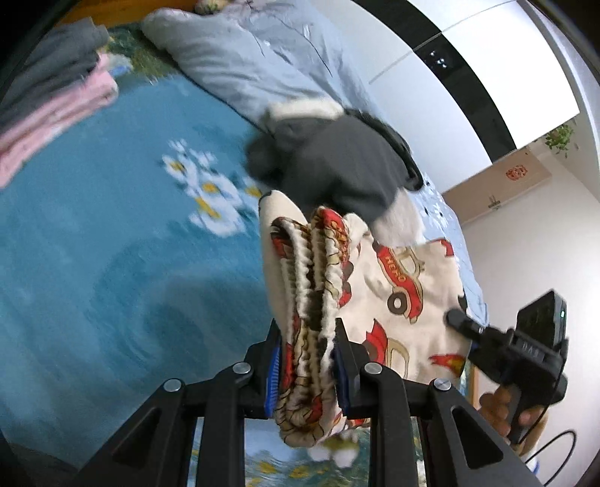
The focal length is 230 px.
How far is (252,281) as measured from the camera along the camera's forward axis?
1.033 feet

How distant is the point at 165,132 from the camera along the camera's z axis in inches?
12.28

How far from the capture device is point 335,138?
0.360 meters

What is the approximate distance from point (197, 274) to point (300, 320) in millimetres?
216

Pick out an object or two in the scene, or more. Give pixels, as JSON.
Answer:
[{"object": "bed", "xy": [93, 232]}]

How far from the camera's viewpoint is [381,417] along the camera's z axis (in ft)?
0.173

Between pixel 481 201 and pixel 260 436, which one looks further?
pixel 481 201

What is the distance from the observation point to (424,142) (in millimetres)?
1230

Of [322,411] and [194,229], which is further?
[194,229]

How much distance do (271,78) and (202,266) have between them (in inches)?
18.25

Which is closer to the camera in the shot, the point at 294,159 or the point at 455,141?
the point at 294,159

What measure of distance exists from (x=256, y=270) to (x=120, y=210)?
0.213 m

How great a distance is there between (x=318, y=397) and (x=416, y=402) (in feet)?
0.137

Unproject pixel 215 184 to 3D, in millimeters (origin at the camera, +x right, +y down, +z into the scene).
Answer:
(-136, -119, 338)

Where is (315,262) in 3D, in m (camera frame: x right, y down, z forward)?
(0.007, 0.001, 0.109)

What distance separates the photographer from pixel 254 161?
1.252 ft

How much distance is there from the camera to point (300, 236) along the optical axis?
0.113 meters

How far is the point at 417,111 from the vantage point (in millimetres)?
1069
